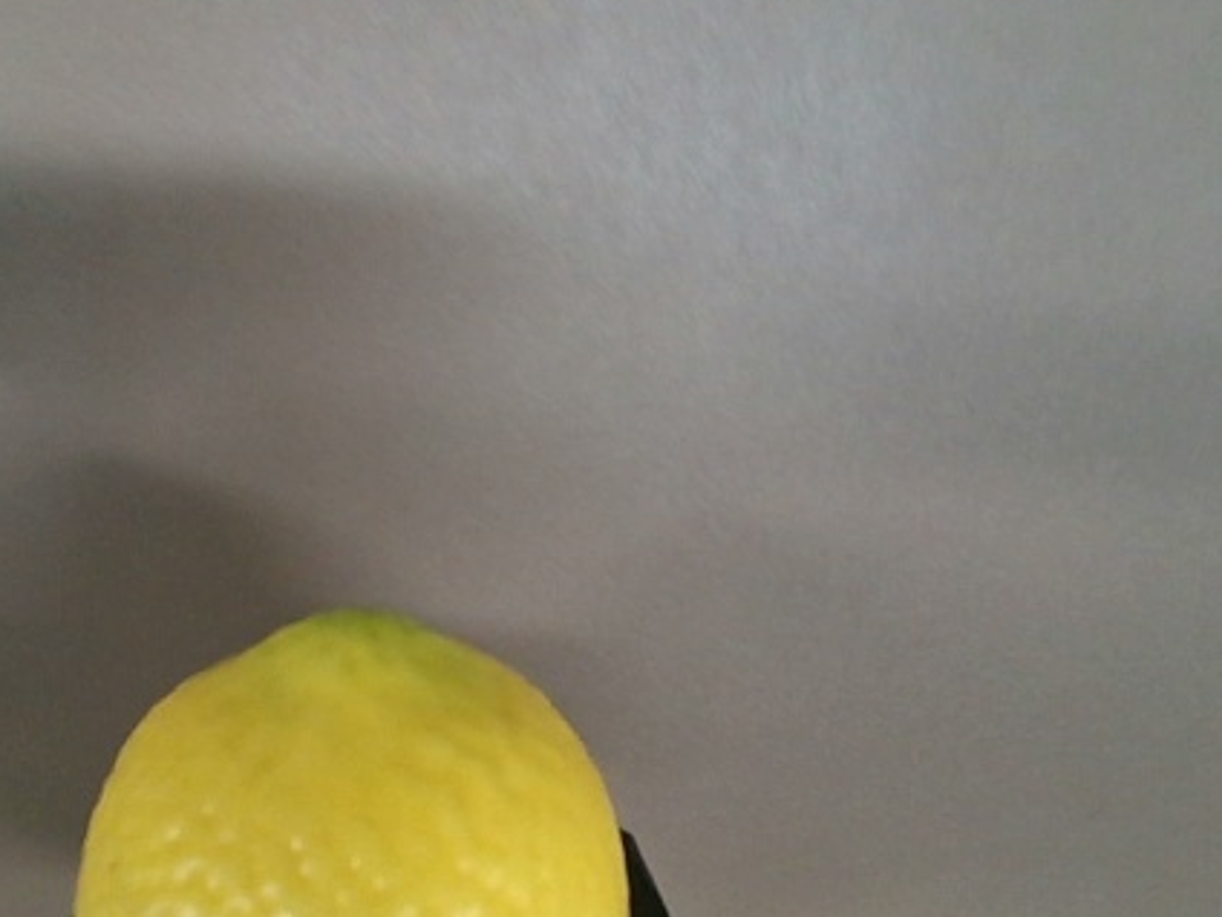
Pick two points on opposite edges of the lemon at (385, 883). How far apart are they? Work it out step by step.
Real span ≈ 5.6 cm
Edges: (79, 883), (623, 883)
Span in the image = 623 - 79 = 544 px
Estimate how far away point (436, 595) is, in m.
0.21
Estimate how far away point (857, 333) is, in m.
0.20
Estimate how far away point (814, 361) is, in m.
0.20
